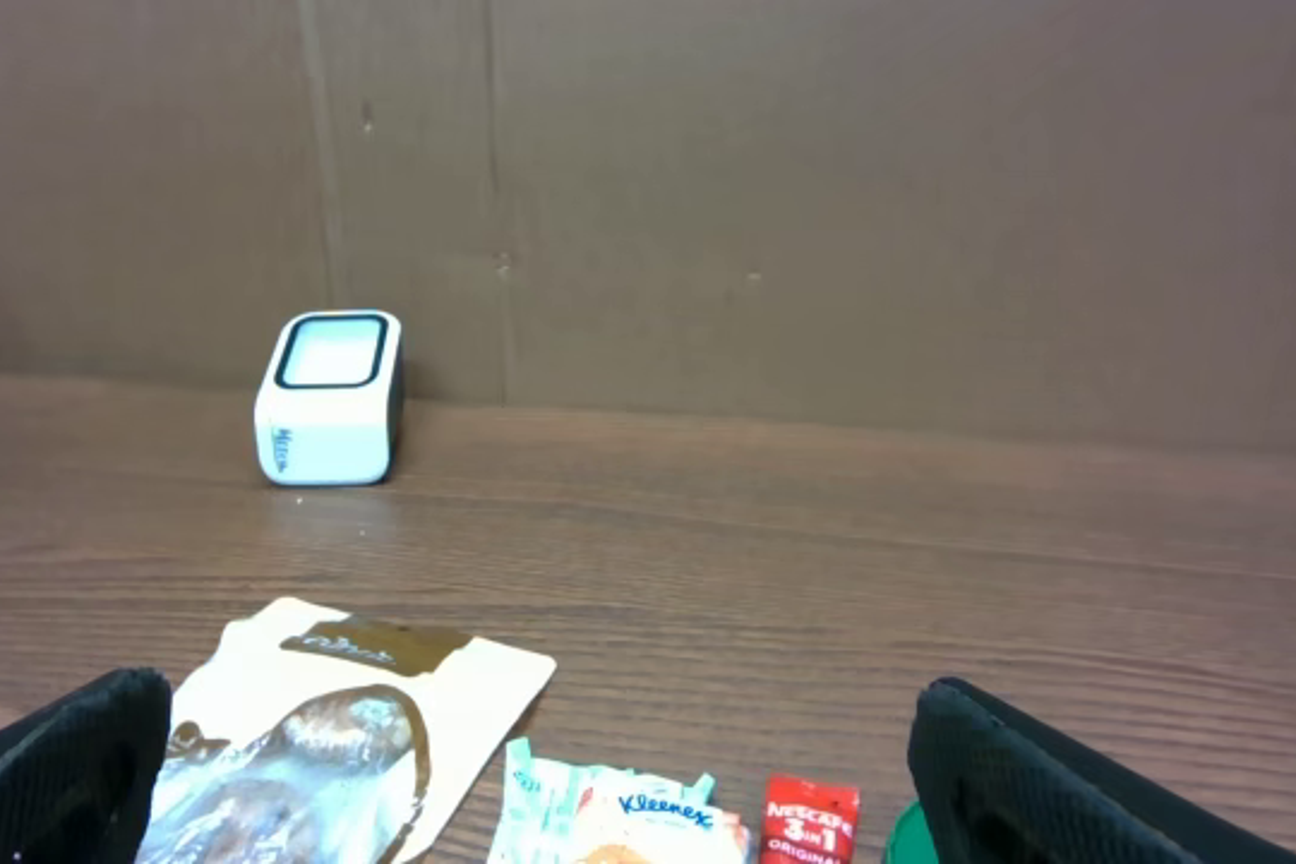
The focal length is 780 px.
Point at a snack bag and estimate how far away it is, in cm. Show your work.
Position in the image: (807, 807)
Edges: (765, 818), (853, 828)
Size in pixels = √((853 − 765)² + (828 − 818)²) = 89 px
Real size ≈ 3.1 cm
Depth = focal length × real size / size in pixels = 780 × 3.1 / 89 = 27.2 cm
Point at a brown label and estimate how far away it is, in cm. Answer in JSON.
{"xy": [409, 651], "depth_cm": 37.3}
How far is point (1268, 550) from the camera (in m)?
0.433
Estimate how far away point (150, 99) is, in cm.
61.9
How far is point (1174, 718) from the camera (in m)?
0.325
